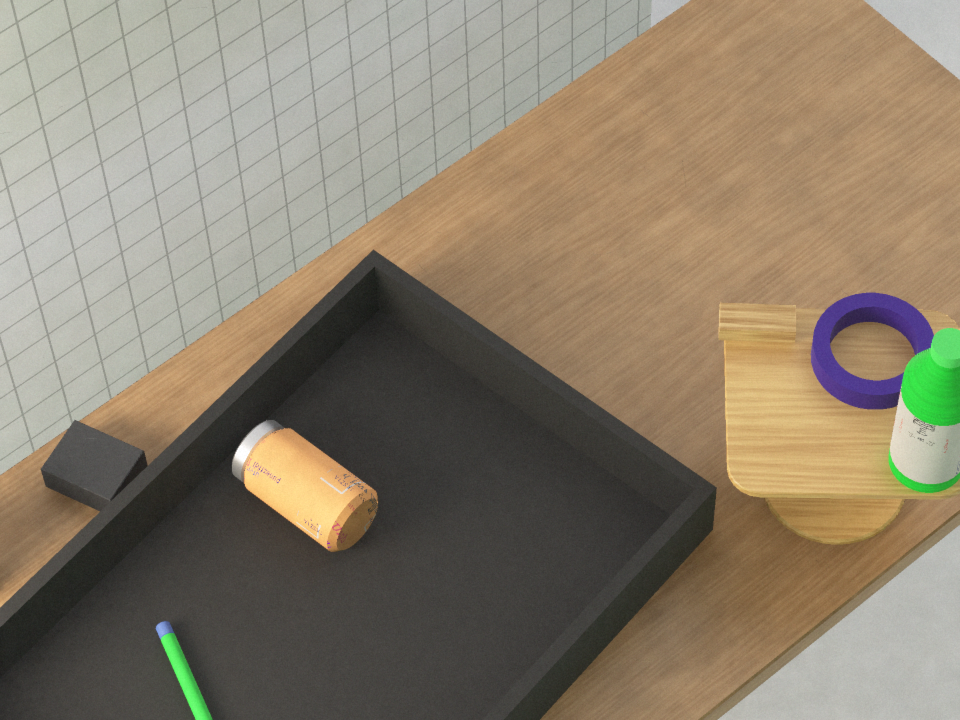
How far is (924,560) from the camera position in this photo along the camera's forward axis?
352.8cm

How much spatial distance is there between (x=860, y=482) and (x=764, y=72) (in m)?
0.573

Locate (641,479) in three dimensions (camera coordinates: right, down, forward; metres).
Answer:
(0.144, 0.107, 2.547)

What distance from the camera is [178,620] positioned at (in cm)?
251.1

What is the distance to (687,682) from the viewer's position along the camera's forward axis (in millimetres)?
2470

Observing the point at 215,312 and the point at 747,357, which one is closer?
the point at 747,357

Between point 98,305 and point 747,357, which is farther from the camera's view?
point 98,305

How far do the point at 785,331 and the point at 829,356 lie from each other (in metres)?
0.047

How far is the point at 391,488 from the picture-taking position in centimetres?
257.8

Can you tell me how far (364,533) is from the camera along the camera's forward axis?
2.546m

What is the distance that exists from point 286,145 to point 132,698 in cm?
71.2

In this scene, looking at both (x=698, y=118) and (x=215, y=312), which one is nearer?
(x=698, y=118)

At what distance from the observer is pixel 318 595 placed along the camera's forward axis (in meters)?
2.521

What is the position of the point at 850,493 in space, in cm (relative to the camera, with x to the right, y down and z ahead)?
(31.3, 11.3, 240.6)

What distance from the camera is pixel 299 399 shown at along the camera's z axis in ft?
8.636

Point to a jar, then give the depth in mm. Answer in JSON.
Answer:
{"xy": [305, 485], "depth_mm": 2507}

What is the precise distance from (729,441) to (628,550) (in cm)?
16.4

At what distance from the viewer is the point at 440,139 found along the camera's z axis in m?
3.155
